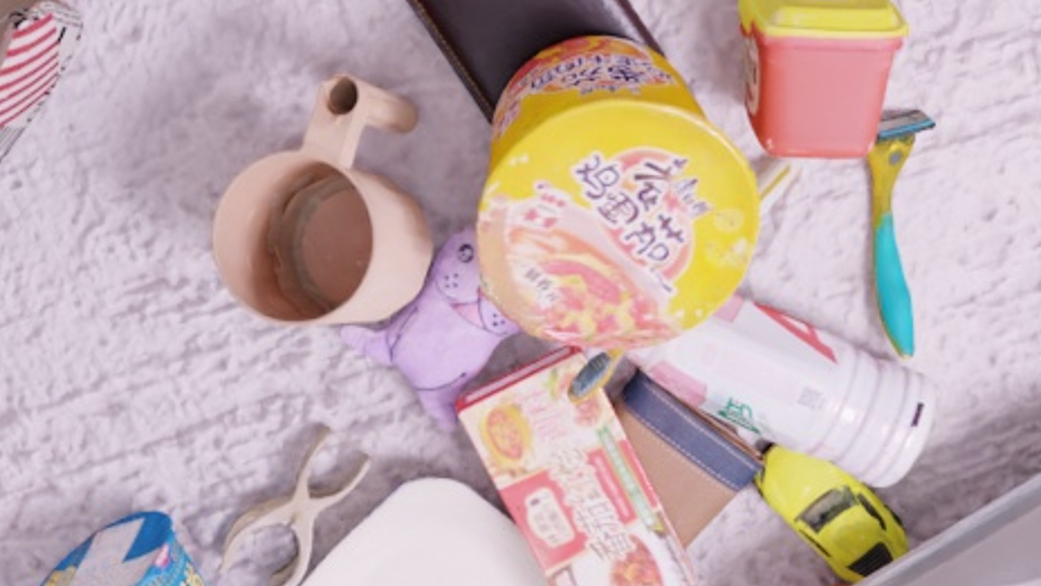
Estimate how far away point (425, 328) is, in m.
1.077
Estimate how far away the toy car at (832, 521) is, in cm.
116.2
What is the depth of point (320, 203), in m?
0.989
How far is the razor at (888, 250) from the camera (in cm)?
110.3
